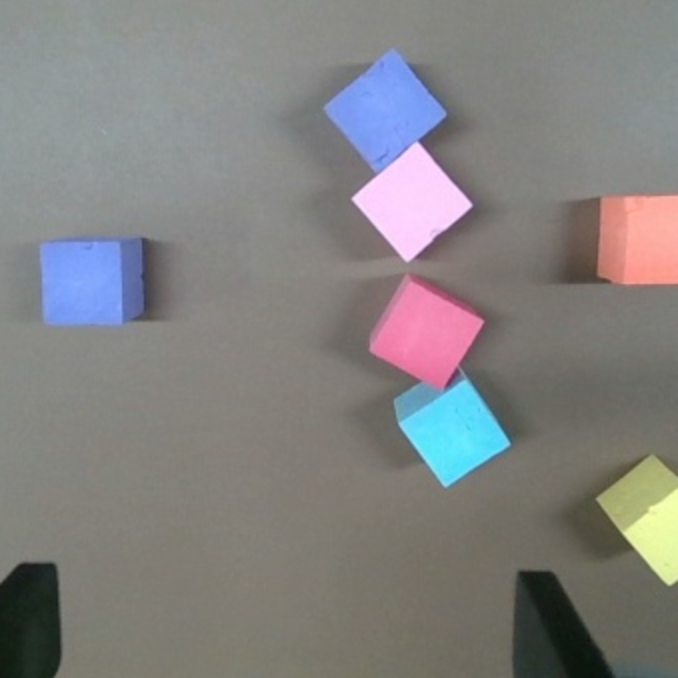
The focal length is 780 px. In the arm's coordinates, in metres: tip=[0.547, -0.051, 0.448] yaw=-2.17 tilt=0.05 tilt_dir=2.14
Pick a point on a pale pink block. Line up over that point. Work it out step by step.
Pale pink block: at (413, 201)
Going straight down, the gripper lands at: (336, 317)
Offset right in the picture: about 0.056 m
Offset up in the picture: about 0.089 m
Picture right, in the arm's axes = (cos(yaw), sin(yaw)) = (cos(-2.17), sin(-2.17)) = (-0.564, -0.826)
Picture up, in the arm's axes = (-sin(yaw), cos(yaw)) = (0.826, -0.564)
Move = offset right * picture right + offset up * picture up = 0.056 * (-0.564, -0.826) + 0.089 * (0.826, -0.564) = (0.042, -0.096) m
New position = tip + move = (0.547, -0.051) + (0.042, -0.096) = (0.589, -0.147) m
Length of the move = sqrt(0.042^2 + (-0.096)^2) = 0.105 m
Lined up to begin with (within 0.02 m)? 0.105 >= 0.02, so no
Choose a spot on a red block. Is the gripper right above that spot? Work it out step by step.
Red block: at (425, 331)
Going straight down, the gripper lands at: (336, 317)
Offset right in the picture: about 0.064 m
Offset up in the picture: about -0.002 m
Picture right, in the arm's axes = (cos(yaw), sin(yaw)) = (cos(-2.17), sin(-2.17)) = (-0.564, -0.826)
Picture up, in the arm's axes = (-sin(yaw), cos(yaw)) = (0.826, -0.564)
Move = offset right * picture right + offset up * picture up = 0.064 * (-0.564, -0.826) + (-0.002) * (0.826, -0.564) = (-0.038, -0.052) m
New position = tip + move = (0.547, -0.051) + (-0.038, -0.052) = (0.509, -0.103) m
Length of the move = sqrt((-0.038)^2 + (-0.052)^2) = 0.064 m
Lined up (within 0.02 m)? 0.064 >= 0.02, so no
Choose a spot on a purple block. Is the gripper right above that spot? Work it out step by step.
Purple block: at (385, 111)
Going straight down, the gripper lands at: (336, 317)
Offset right in the picture: about 0.038 m
Offset up in the picture: about 0.150 m
Picture right, in the arm's axes = (cos(yaw), sin(yaw)) = (cos(-2.17), sin(-2.17)) = (-0.564, -0.826)
Picture up, in the arm's axes = (-sin(yaw), cos(yaw)) = (0.826, -0.564)
Move = offset right * picture right + offset up * picture up = 0.038 * (-0.564, -0.826) + 0.150 * (0.826, -0.564) = (0.102, -0.116) m
New position = tip + move = (0.547, -0.051) + (0.102, -0.116) = (0.649, -0.167) m
Length of the move = sqrt(0.102^2 + (-0.116)^2) = 0.154 m
Lined up (within 0.02 m)? 0.154 >= 0.02, so no
